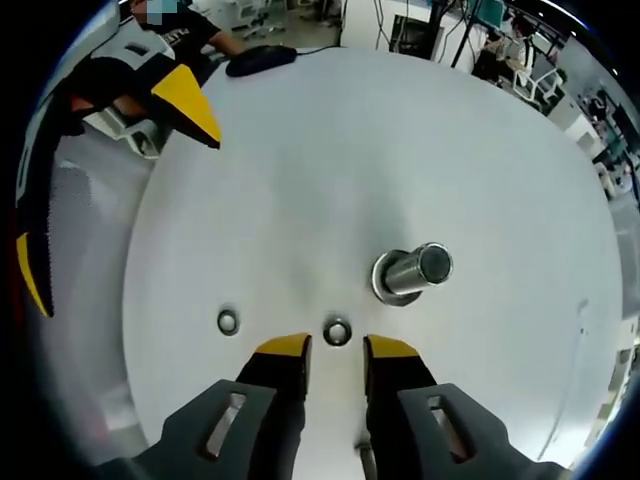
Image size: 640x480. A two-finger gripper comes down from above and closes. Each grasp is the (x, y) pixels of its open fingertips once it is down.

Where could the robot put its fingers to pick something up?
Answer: [[385, 221], [426, 331]]

